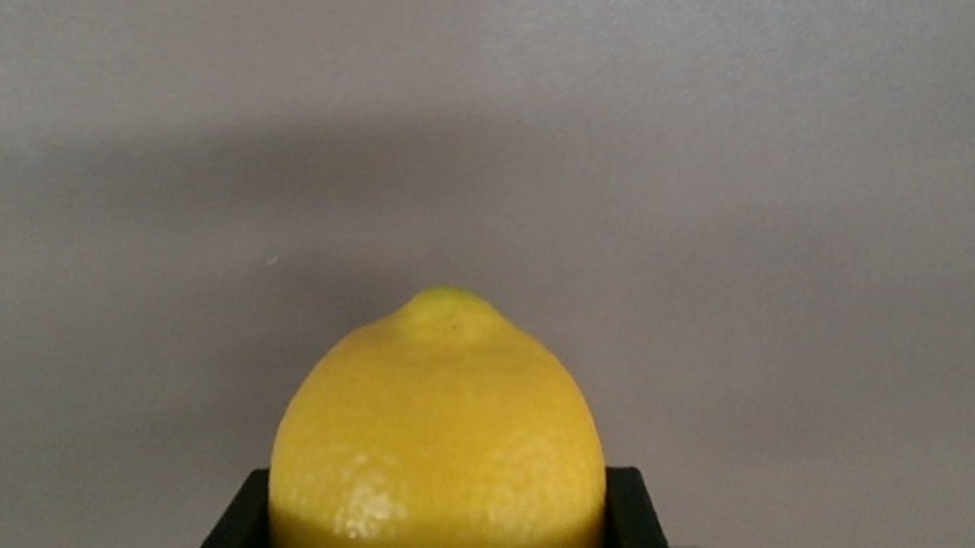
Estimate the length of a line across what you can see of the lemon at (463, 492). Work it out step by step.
Physical size: about 5.8 cm
Endpoints: (270, 492), (603, 492)
Size in the image = 603 - 270 = 333 px
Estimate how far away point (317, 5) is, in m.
0.26
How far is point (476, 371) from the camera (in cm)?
13.6
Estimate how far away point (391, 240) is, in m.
0.27
